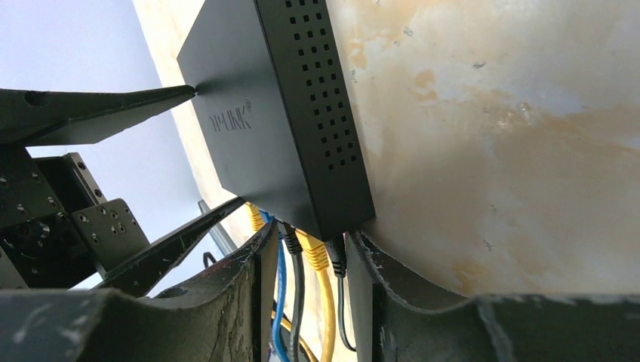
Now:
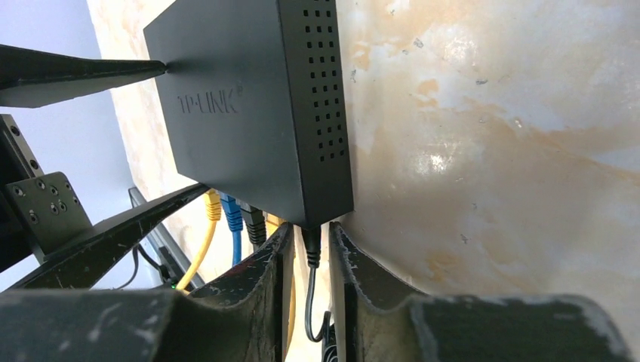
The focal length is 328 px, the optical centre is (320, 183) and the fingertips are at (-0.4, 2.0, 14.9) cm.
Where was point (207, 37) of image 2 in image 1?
[218, 58]
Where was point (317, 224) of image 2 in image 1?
[336, 234]
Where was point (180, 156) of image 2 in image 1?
[221, 172]
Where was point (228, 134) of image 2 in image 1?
[249, 149]
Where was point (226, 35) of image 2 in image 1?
[231, 55]
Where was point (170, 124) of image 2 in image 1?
[208, 143]
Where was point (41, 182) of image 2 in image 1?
[103, 208]
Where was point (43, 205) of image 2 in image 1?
[104, 228]
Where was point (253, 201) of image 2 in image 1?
[277, 213]
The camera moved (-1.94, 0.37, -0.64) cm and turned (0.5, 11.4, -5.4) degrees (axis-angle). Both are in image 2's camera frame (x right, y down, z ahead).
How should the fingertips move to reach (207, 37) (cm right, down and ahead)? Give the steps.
Match in image 1: (218, 58)
Lens distortion: small
Without the rotation = (218, 58) rotated by (-0.5, -11.4, 5.4) degrees = (155, 38)
Shift in x = 155 - 207 = -52 px
Pixels from centre = 155 - 320 = -165 px
Depth = (focal length * move right - pixels from centre * move ahead) / shift = (328 * (-1.94) - (-165) * (-0.64)) / (-52) = (-636.32 - 105.6) / (-52) = -741.92 / (-52) = 14.3 cm
Right of the camera = (x - centre x) * depth / focal length = (207 - 320) * 14.3 / 328 = -4.9 cm
Down from the camera = (y - centre y) * depth / focal length = (37 - 183) * 14.3 / 328 = -6.4 cm
From the fingertips = (right, down, depth) - fingertips = (-4.9, -6.4, 14.3) - (-0.4, 2.0, 14.9) = (-4.5, -8.4, -0.6) cm
Between the fingers? no
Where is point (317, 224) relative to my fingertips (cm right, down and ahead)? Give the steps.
Match in image 1: (336, 234)
Lens distortion: small
Without the rotation = (336, 234) rotated by (-0.5, -11.4, 5.4) degrees = (265, 236)
Shift in x = 265 - 317 = -52 px
Pixels from centre = 265 - 320 = -55 px
Depth = (focal length * move right - pixels from centre * move ahead) / shift = (328 * (-1.94) - (-55) * (-0.64)) / (-52) = (-636.32 - 35.2) / (-52) = -671.52 / (-52) = 12.9 cm
Right of the camera = (x - centre x) * depth / focal length = (317 - 320) * 12.9 / 328 = -0.1 cm
Down from the camera = (y - centre y) * depth / focal length = (224 - 183) * 12.9 / 328 = 1.6 cm
From the fingertips = (right, down, depth) - fingertips = (-0.1, 1.6, 12.9) - (-0.4, 2.0, 14.9) = (0.3, -0.4, -2.0) cm
Between the fingers? maybe
